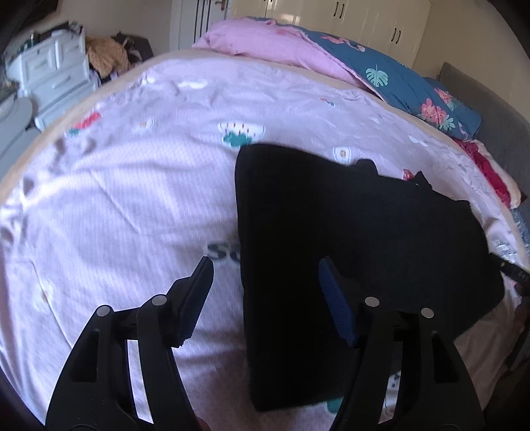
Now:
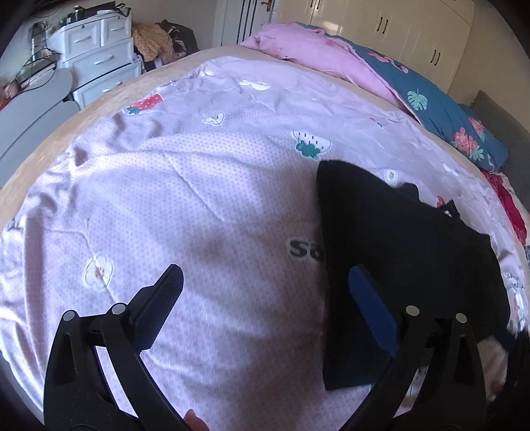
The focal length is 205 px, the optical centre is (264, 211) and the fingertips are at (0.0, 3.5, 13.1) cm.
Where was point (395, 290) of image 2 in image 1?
[351, 281]
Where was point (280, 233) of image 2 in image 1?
[196, 237]
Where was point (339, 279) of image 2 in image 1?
[256, 281]
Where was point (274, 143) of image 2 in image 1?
[197, 139]
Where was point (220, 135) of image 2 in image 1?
[142, 143]
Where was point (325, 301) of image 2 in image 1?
[243, 310]
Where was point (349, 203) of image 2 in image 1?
[275, 192]
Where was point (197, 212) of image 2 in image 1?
[116, 226]
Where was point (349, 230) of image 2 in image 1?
[274, 224]
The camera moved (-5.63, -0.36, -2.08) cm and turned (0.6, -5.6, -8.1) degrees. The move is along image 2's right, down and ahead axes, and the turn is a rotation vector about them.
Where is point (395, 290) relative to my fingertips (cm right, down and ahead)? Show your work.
Same point in image 1: (351, 281)
Lens distortion: too large to triangulate
Depth by eye ≈ 14.8 cm
Right of the camera ≈ 11.9 cm
Down from the camera ≈ 7.3 cm
Offset = (right, down, depth) − fingertips = (11.9, 7.3, 14.8) − (0.0, 3.5, 13.1) = (11.9, 3.8, 1.7) cm
Is that point where the fingertips would close? no
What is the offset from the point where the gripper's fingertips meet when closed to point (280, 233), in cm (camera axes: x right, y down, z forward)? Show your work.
Same point in image 1: (196, 237)
Lens distortion: small
Corrected for the turn = (196, 237) rotated by (-0.6, 5.6, 8.1) degrees = (214, 230)
Disparity in x = 214 − 280 = -66 px
Pixels from centre = 214 − 264 = -50 px
Depth = (focal length × move right − pixels from centre × move ahead) / disparity = (205 × (-5.63) − (-50) × (-2.08)) / (-66) = (-1154.15 − 104) / (-66) = -1258.15 / (-66) = 19.1 cm
Right of the camera = (x − centre x) × depth / focal length = (280 − 264) × 19.1 / 205 = 1.5 cm
Down from the camera = (y − centre y) × depth / focal length = (233 − 211) × 19.1 / 205 = 2.0 cm
Offset = (right, down, depth) − fingertips = (1.5, 2.0, 19.1) − (0.0, 3.5, 13.1) = (1.5, -1.5, 6.0) cm
Is that point where the fingertips would close? no
